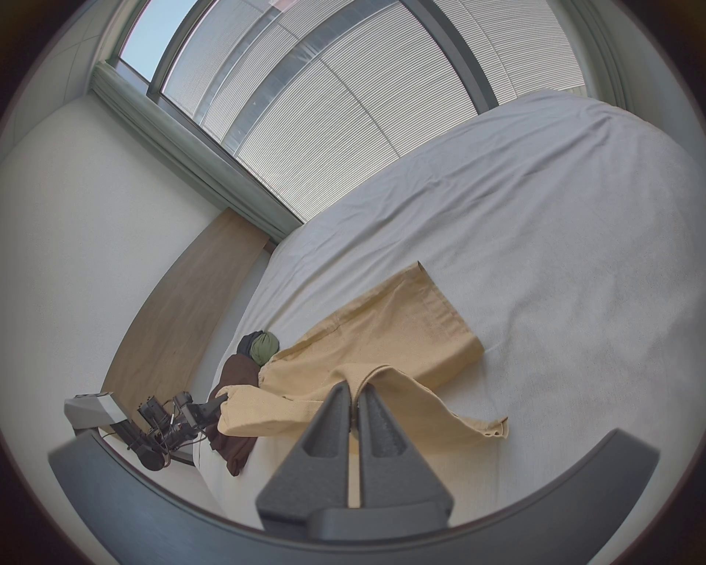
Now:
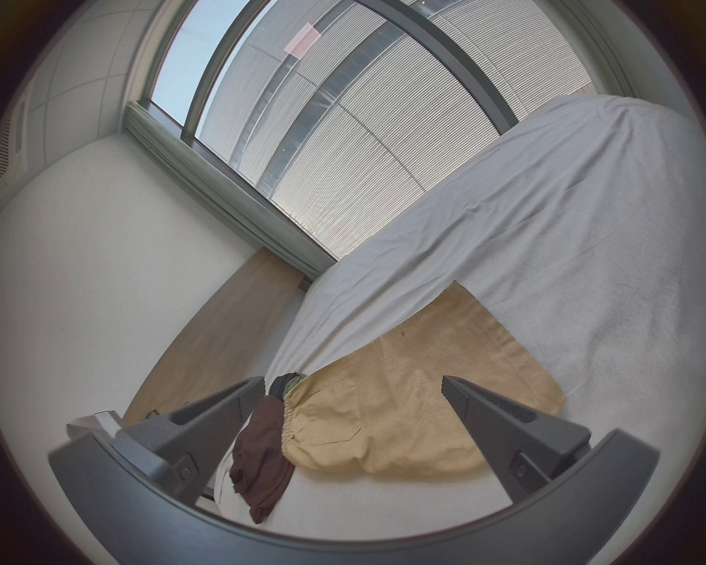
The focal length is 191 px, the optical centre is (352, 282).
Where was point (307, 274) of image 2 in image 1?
[273, 236]
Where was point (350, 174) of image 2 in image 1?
[322, 136]
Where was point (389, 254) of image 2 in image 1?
[353, 219]
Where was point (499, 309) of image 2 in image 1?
[439, 275]
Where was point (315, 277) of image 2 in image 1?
[281, 239]
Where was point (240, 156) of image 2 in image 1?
[206, 109]
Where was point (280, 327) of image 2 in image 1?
[246, 289]
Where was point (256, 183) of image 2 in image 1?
[222, 139]
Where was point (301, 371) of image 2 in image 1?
[267, 329]
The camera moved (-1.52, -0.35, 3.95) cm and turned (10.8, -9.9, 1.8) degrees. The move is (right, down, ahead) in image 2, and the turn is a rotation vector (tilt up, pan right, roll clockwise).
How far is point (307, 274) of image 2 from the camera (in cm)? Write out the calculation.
Same point in image 1: (273, 236)
Lens distortion: small
With the camera's turn undone = (273, 236) rotated by (-10.8, 9.9, -1.8) degrees = (310, 276)
Shift in x = 310 - 307 = 3 px, too small to triangulate
Estimated depth ~ 143.3 cm
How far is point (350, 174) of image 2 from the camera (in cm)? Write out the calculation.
Same point in image 1: (322, 136)
Lens distortion: too large to triangulate
Estimated depth ~ 105.5 cm
